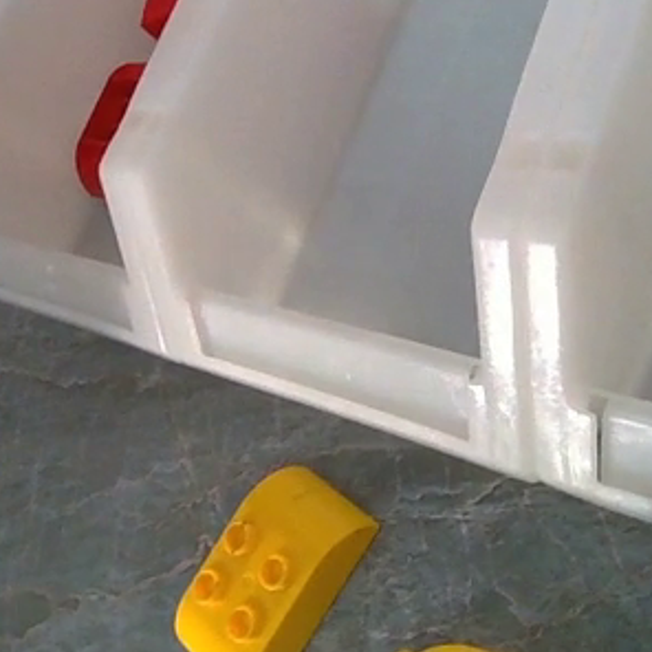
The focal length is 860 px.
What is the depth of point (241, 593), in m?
0.23
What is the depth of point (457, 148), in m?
0.28
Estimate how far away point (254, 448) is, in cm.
27.7
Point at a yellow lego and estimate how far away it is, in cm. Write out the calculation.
Pixel: (296, 538)
Endpoints: (212, 552), (321, 620)
Span in pixels = sqrt((321 - 212)^2 + (620 - 552)^2) = 128 px
Real span ≈ 3.5 cm
Depth = focal length * real span / span in pixels = 860 * 3.5 / 128 = 23.5 cm
